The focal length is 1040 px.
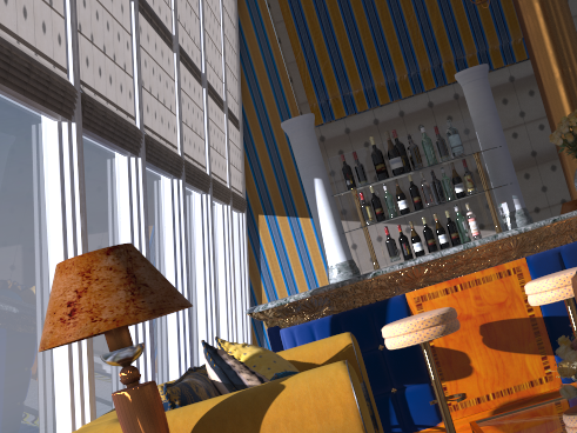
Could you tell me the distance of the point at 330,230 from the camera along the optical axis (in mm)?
7006

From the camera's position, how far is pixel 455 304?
5732mm

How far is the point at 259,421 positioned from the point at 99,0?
338 cm

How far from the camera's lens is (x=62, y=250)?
4.93 metres

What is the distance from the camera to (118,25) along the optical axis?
6.14 meters

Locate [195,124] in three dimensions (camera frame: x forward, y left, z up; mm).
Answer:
(8970, 794, 778)

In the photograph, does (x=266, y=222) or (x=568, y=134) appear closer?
(x=568, y=134)

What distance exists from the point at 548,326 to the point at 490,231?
150cm

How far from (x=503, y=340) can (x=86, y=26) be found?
109 inches

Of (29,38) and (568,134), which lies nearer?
(29,38)

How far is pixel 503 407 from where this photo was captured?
18.7ft

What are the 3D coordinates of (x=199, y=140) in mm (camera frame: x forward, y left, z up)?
(9124, 778, 651)

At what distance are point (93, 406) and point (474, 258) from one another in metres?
2.21

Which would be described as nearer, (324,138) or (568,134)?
(568,134)

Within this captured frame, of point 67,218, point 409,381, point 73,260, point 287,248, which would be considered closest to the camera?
point 73,260

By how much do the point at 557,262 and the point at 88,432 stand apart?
11.3 feet

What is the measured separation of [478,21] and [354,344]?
27.8ft

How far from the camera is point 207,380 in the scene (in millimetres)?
3739

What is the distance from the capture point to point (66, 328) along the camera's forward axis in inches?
106

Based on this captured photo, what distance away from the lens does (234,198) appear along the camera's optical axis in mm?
11210

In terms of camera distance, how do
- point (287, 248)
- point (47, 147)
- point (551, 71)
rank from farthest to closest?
point (287, 248) → point (551, 71) → point (47, 147)

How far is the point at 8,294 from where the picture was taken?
73.2ft

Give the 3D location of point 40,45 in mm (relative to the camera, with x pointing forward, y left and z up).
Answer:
(4557, 1071, 733)
